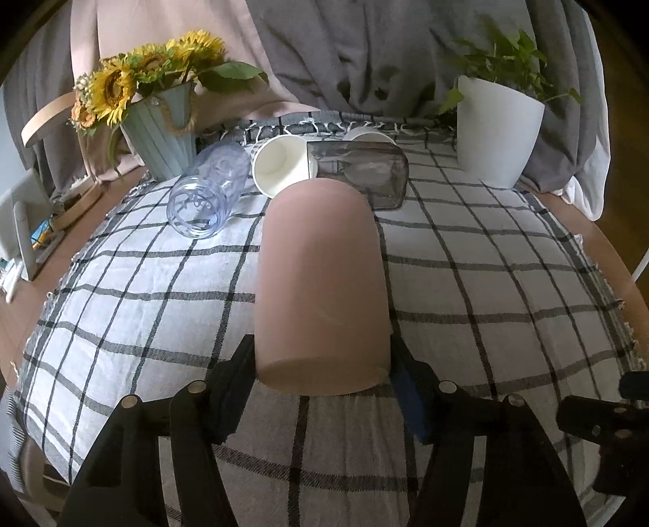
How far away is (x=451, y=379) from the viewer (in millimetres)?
122

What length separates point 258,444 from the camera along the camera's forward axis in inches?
4.15

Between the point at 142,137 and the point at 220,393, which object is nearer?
the point at 220,393

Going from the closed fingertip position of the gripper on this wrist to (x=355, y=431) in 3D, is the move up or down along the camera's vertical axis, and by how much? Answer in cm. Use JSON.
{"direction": "down", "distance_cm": 4.6}

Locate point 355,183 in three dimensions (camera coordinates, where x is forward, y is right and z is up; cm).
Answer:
(22.5, 3.3, 8.8)

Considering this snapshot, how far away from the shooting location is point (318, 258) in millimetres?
103

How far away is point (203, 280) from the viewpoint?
0.188 metres

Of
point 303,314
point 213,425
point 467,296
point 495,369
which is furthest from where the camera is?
point 467,296

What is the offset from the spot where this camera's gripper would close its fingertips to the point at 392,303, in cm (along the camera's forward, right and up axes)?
(3.3, 4.8, 1.6)

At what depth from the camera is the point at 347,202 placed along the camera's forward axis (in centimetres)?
12.6

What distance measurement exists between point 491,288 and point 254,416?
0.622ft

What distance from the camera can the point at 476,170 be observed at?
0.966 feet

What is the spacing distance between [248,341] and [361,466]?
0.275 ft

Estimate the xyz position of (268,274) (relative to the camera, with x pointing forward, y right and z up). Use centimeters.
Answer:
(10.8, -2.3, 0.0)

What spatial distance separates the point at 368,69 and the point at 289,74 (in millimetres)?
175

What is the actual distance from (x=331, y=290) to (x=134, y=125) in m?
0.420

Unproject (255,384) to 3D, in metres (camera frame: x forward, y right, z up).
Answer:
(0.130, -0.038, -0.063)

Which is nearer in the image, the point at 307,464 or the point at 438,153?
the point at 307,464

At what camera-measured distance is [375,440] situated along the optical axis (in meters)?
0.104

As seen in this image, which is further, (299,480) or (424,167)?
(424,167)

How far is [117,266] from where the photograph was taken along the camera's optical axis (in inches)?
8.20

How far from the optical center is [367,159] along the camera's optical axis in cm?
21.1

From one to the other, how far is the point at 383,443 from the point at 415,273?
0.404 ft

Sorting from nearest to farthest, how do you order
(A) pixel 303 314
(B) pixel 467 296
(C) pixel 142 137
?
(A) pixel 303 314
(B) pixel 467 296
(C) pixel 142 137

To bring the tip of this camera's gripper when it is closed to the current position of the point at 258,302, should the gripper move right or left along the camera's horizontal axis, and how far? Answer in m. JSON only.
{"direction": "left", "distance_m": 0.027}

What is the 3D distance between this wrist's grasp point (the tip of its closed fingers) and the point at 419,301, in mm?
77

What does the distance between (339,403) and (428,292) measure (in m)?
0.099
